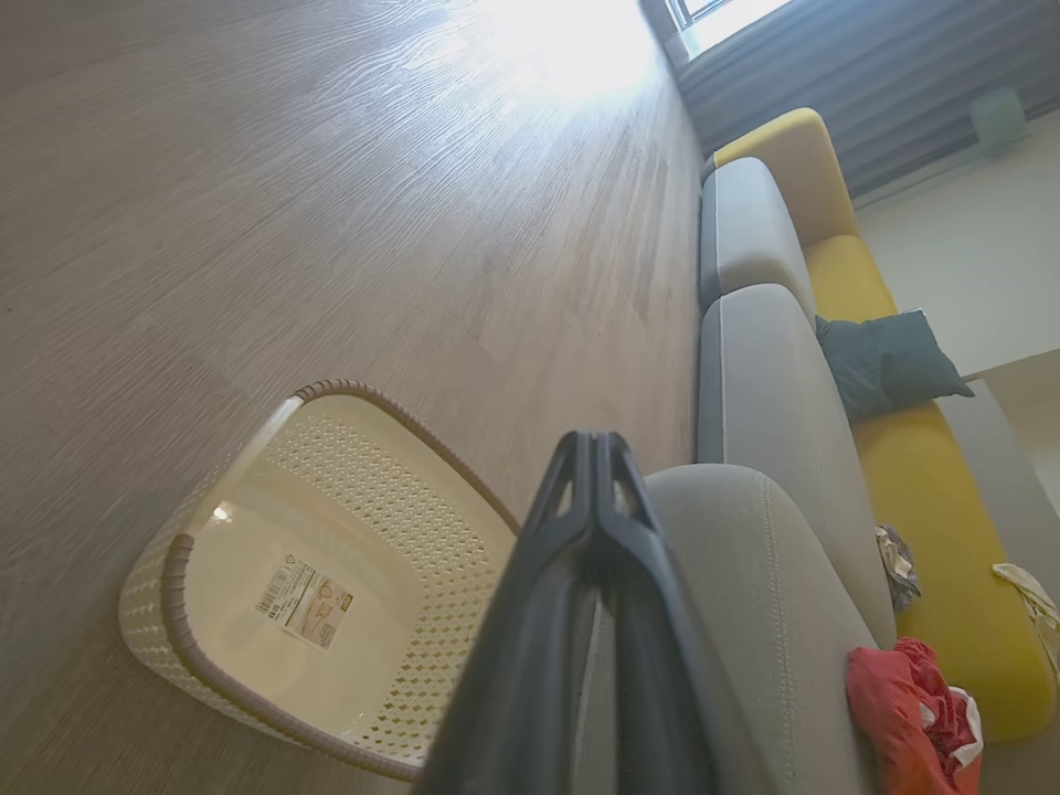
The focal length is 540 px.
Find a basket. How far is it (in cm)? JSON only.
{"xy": [314, 581], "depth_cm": 49.0}
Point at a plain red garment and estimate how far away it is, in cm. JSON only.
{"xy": [907, 708], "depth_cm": 55.3}
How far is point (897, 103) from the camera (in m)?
3.143
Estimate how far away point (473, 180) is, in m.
0.941
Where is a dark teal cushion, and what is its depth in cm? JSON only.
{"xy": [892, 368], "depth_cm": 182.6}
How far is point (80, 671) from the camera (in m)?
0.340
